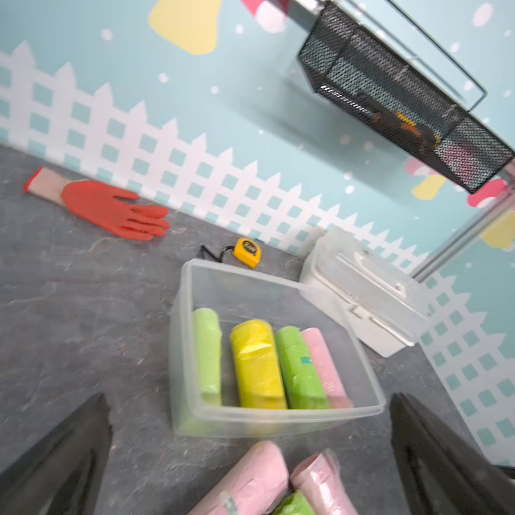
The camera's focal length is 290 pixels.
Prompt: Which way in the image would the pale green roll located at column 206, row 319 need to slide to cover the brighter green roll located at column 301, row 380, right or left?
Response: Right

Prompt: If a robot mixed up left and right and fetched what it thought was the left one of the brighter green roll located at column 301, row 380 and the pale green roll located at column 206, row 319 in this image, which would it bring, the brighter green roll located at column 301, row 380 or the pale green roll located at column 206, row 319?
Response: The brighter green roll

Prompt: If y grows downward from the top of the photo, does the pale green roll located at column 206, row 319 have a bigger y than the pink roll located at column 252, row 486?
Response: No

